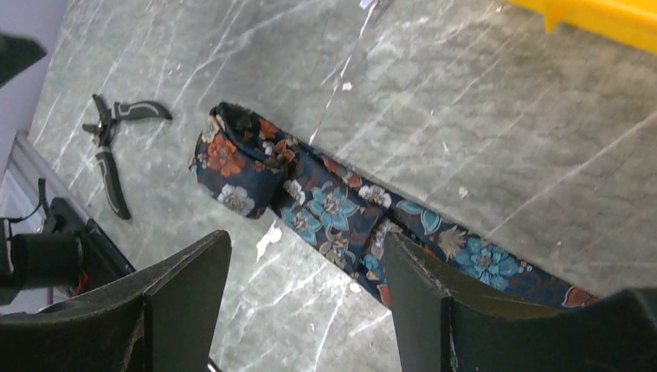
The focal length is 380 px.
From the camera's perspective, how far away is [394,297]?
0.421ft

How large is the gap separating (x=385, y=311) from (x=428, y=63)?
0.531 feet

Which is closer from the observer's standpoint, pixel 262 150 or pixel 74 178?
pixel 262 150

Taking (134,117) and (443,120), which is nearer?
(443,120)

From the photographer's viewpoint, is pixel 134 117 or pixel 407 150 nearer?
pixel 407 150

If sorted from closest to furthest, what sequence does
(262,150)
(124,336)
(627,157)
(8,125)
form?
(124,336)
(627,157)
(262,150)
(8,125)

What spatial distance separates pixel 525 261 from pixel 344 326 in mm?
123

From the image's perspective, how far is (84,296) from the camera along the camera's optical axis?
0.082 meters

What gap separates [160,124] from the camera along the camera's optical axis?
0.391 metres

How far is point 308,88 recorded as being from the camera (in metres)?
0.293

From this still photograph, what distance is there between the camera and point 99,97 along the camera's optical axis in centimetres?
45.7

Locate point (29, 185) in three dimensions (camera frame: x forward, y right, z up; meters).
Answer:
(0.545, -0.445, 0.001)

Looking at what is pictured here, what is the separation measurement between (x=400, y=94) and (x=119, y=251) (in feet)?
1.154

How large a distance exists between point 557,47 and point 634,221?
9.8 centimetres

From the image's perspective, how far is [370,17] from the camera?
0.269 meters

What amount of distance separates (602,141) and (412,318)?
0.156 m

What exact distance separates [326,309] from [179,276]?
0.602 feet

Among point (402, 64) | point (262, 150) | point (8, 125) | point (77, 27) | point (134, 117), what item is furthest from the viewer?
point (8, 125)

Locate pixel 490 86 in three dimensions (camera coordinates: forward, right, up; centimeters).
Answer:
(22.2, 9.5, 5.8)

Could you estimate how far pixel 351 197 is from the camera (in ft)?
0.808

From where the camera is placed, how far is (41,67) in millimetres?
559

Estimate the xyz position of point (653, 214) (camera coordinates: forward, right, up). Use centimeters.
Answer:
(17.8, 15.3, -1.4)

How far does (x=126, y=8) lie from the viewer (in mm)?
450
